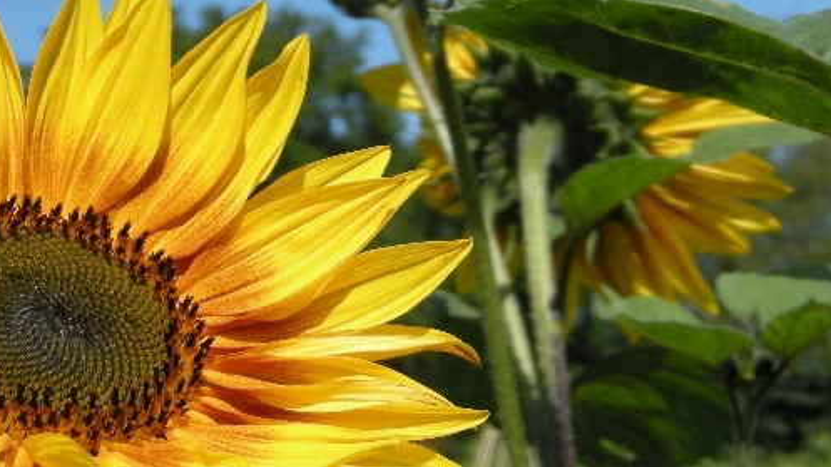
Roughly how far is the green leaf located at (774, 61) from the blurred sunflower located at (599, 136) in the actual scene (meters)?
about 0.288 metres
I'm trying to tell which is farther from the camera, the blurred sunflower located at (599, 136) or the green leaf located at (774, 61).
the blurred sunflower
